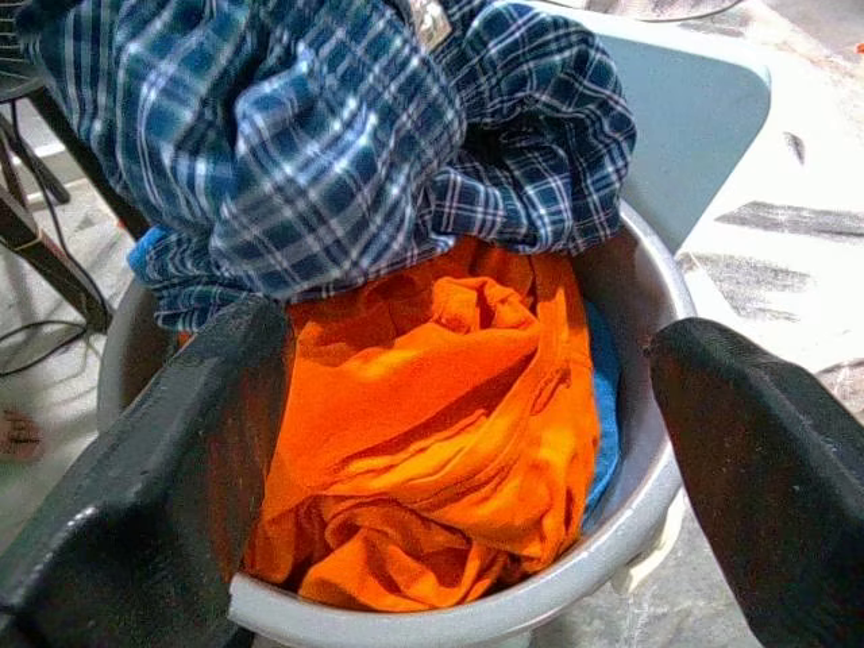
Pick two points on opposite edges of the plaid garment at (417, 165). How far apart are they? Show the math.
Real size ≈ 24.6 cm
Edge pixels: (103, 165), (627, 165)
Size in the image = 627 - 103 = 524 px
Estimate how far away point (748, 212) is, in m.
1.100
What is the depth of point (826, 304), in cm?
97.7
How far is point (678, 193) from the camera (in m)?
0.397
